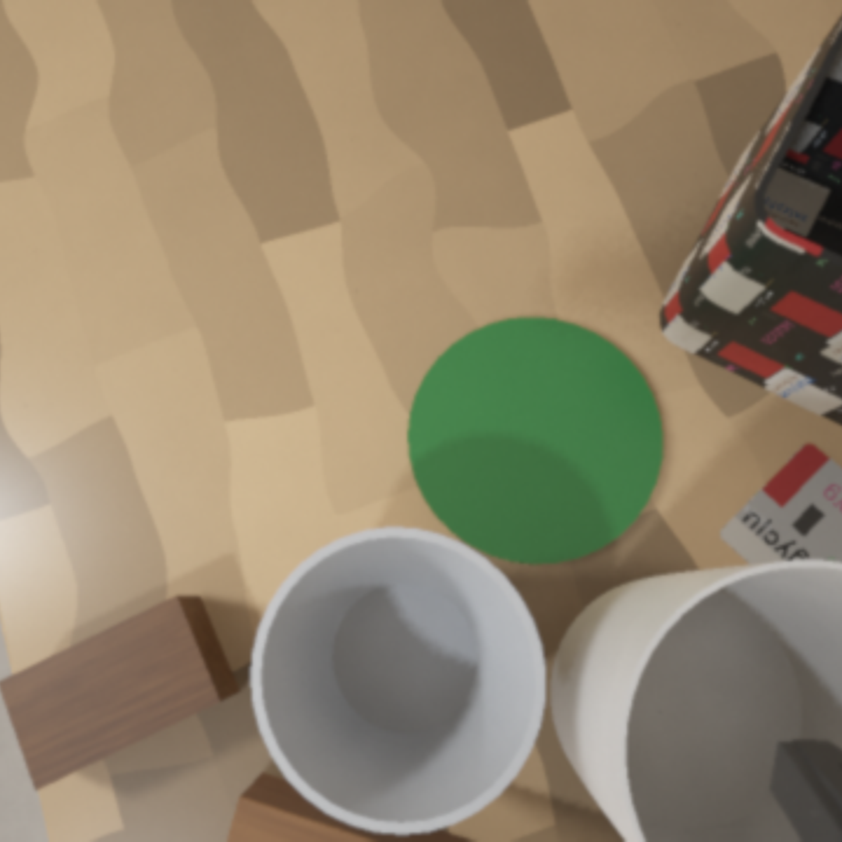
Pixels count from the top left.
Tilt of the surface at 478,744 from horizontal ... 80°
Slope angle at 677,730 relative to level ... 0°
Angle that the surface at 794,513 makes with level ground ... 0°
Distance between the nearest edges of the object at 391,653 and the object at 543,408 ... 2cm
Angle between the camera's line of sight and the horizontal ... 78°
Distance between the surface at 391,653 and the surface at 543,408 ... 12cm
